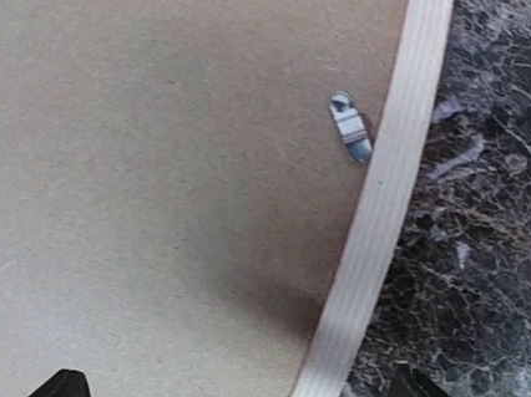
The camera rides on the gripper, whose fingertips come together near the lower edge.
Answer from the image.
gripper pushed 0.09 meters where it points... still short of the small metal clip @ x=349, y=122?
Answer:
Nope.
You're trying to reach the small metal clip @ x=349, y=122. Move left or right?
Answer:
Right.
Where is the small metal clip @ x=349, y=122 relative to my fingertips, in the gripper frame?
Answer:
Right 0.035 meters; up 0.047 meters; forward 0.066 meters.
